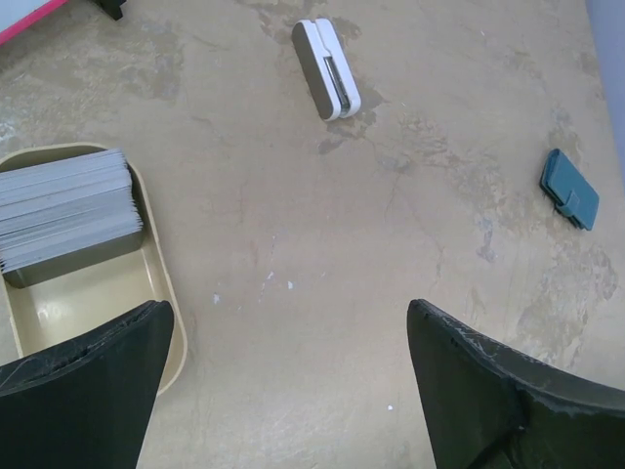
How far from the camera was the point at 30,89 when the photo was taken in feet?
1.06

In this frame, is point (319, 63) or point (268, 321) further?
point (319, 63)

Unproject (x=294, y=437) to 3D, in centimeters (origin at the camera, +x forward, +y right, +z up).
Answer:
(37.4, -1.6, -18.2)

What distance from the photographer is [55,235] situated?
26.4cm

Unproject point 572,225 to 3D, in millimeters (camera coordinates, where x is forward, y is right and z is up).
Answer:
(612, 381, 14)

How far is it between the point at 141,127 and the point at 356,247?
23.3 centimetres

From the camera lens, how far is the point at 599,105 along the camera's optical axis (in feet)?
2.30

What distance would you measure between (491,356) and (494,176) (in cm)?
51.2

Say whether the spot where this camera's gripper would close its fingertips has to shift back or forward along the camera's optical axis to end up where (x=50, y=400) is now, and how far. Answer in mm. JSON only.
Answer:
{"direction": "back", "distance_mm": 72}

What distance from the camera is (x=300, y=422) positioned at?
0.38m

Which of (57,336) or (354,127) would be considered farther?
(354,127)

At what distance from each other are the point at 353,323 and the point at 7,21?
14.72 inches

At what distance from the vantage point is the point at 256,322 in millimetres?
375

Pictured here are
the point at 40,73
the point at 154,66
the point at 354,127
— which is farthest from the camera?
the point at 354,127

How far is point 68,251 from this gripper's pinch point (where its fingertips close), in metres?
0.19

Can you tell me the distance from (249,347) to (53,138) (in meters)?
0.23

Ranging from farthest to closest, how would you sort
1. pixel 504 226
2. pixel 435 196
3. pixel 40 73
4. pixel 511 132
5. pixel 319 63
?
1. pixel 511 132
2. pixel 504 226
3. pixel 435 196
4. pixel 319 63
5. pixel 40 73

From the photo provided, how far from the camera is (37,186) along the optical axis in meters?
0.26

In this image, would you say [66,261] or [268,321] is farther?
[268,321]

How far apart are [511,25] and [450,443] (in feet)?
2.26

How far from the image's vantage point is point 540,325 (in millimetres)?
546

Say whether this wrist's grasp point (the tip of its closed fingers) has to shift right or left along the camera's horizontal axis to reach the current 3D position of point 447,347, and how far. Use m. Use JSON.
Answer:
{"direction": "right", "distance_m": 0.043}

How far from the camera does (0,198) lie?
25.4 cm

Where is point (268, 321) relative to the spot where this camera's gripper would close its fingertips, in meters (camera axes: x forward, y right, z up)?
(0.233, -0.032, -0.053)

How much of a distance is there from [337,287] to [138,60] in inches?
10.88

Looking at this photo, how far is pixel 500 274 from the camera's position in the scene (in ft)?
1.73

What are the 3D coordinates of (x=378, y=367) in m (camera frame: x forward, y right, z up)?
(0.425, 0.067, -0.135)
